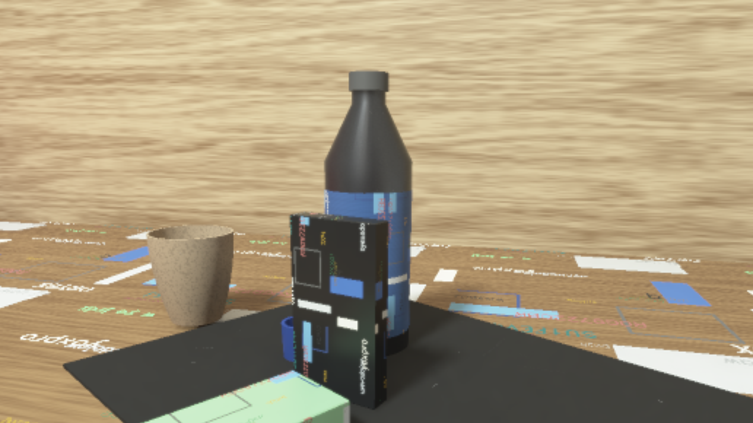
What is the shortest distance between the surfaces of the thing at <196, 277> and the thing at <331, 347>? Around 137 mm
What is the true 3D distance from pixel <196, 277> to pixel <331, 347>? Around 178 mm
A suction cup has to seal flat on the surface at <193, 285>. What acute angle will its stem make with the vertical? Around 80 degrees
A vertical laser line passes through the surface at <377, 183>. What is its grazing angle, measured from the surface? Around 0 degrees
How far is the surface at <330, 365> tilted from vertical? Around 0 degrees
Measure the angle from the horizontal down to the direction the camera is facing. Around 8 degrees
